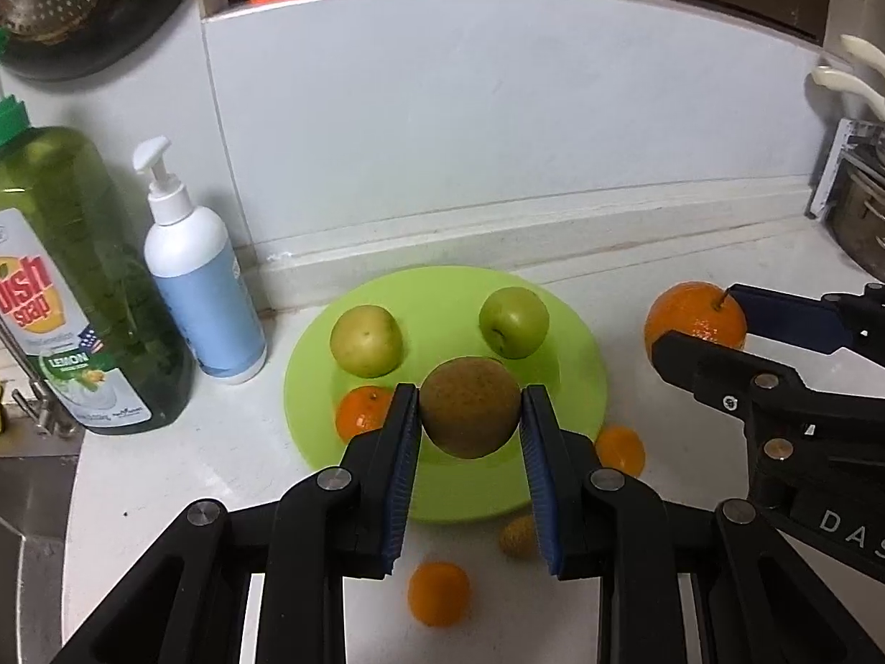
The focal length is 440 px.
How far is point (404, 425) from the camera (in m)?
0.097
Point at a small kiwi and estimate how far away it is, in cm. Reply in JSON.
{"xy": [520, 535], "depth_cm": 20.1}
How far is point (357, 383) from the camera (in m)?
0.296
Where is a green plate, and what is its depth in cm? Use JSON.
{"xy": [576, 365], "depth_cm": 30.0}
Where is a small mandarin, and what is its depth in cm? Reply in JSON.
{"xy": [360, 412], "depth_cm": 24.1}
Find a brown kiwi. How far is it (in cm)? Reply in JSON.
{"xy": [470, 406], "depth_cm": 10.7}
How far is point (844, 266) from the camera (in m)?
0.430
